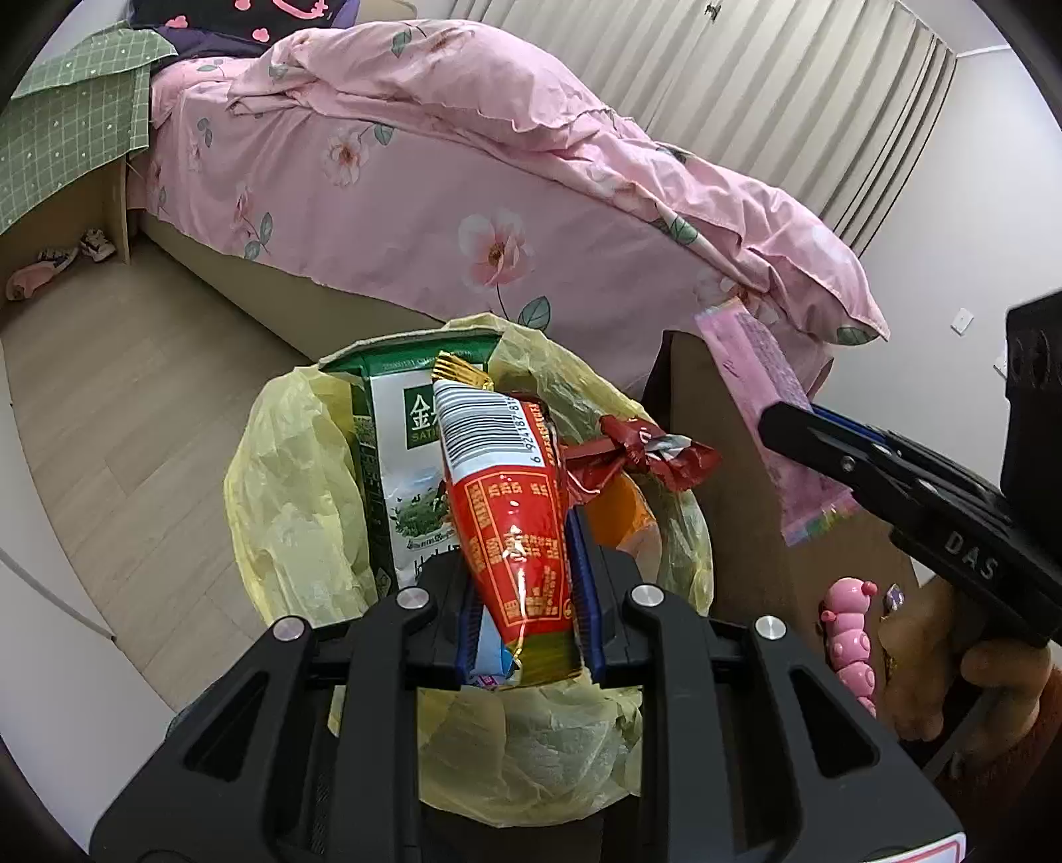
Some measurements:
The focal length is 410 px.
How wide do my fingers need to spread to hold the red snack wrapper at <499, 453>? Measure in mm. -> 23 mm
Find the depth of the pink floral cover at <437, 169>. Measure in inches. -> 18.3 in
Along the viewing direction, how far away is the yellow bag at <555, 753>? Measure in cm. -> 10.8 cm
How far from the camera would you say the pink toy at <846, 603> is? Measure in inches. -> 7.2 in
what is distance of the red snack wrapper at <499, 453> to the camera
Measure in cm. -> 9.4 cm
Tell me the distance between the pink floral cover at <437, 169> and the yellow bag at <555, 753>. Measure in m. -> 0.597 m
